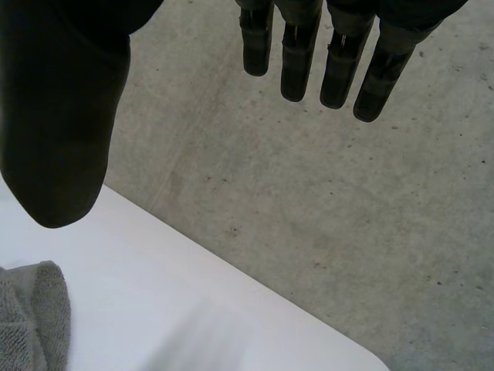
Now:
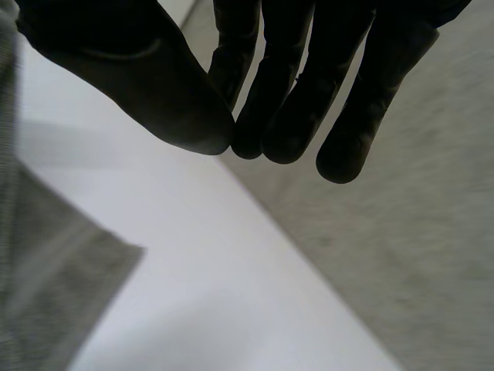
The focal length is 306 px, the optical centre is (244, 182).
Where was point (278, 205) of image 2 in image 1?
[175, 212]
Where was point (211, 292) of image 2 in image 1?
[118, 331]
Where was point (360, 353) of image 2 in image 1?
[294, 329]
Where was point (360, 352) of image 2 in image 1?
[294, 328]
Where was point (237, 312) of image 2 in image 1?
[157, 341]
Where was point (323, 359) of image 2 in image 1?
[262, 351]
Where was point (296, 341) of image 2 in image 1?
[231, 344]
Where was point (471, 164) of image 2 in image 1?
[336, 123]
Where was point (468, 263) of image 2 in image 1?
[357, 211]
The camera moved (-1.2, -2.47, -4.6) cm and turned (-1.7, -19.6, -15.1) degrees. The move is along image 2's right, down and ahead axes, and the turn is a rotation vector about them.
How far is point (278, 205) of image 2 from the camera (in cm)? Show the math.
In image 1: (175, 212)
Lens distortion: small
Without the rotation = (175, 212) rotated by (1.7, 19.6, 15.1) degrees = (276, 197)
Shift in y = 197 − 205 = -8 px, too small to triangulate
Depth ≈ 80.4 cm
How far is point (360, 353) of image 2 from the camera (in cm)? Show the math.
In image 1: (294, 329)
Lens distortion: small
Without the rotation = (294, 329) rotated by (1.7, 19.6, 15.1) degrees = (364, 355)
Shift in x = 364 − 360 = 4 px, too small to triangulate
Depth ≈ 59.8 cm
